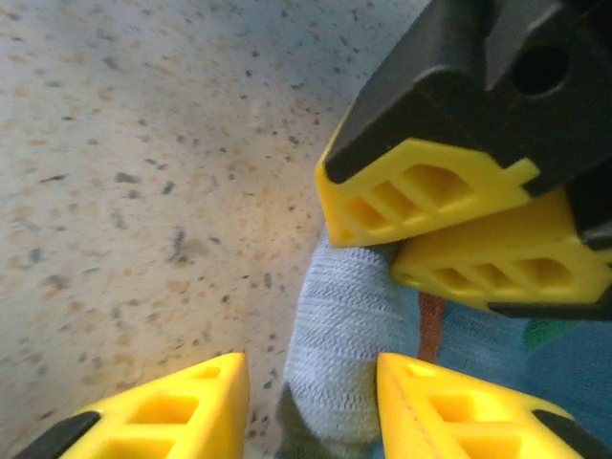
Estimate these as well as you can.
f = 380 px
### how far left right up down to get on the sock near (x=354, y=317)
right by 0.011 m and up by 0.009 m

### Camera-to-sock near (x=354, y=317) range?
0.098 m

